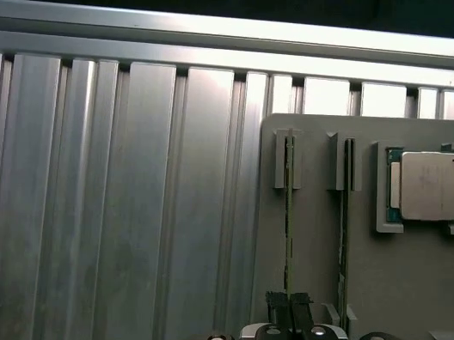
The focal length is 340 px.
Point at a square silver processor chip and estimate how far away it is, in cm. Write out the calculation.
Position in the image: (430, 173)
Edges: (430, 152), (430, 220)
Size in pixels = 220 − 152 = 68 px
Physical size ≈ 4.2 cm
Depth = focal length × physical size ÷ size in pixels = 340 × 4.2 ÷ 68 = 21.0 cm
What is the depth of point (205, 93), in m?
0.231
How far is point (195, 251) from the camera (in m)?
0.226
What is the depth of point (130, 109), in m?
0.230
